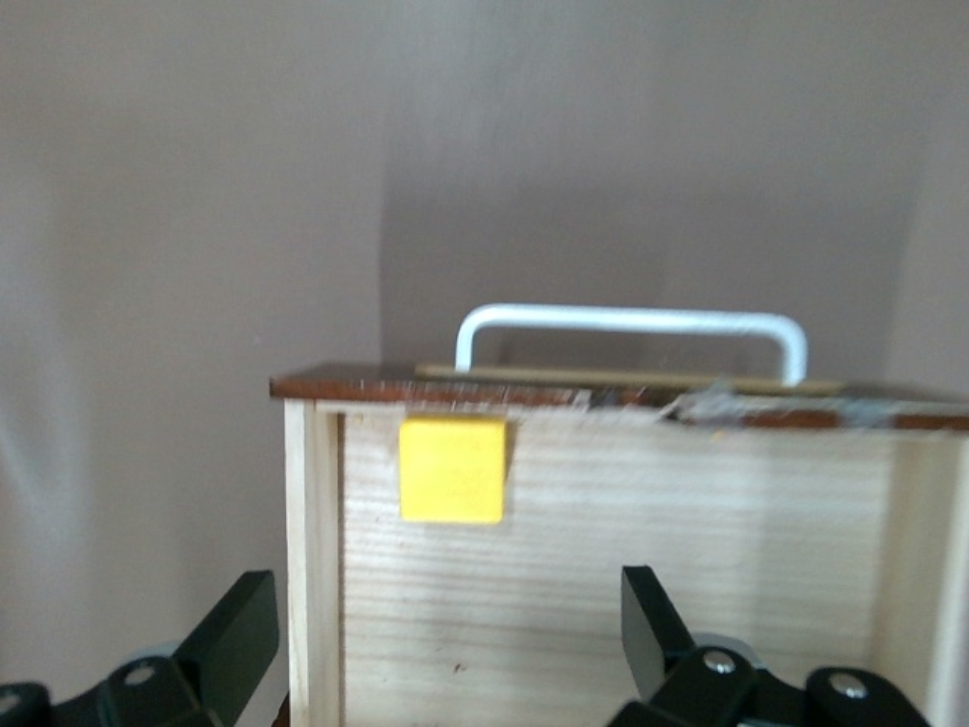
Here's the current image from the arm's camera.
To line up with the white handle, the gripper must shift right.
Distance from the claw tips to the yellow block is estimated at 4.5 inches.
The white handle lies ahead of the gripper tips, along the gripper axis, by 4.7 inches.
Pointing the TCP at the white handle means moving it in the image up.
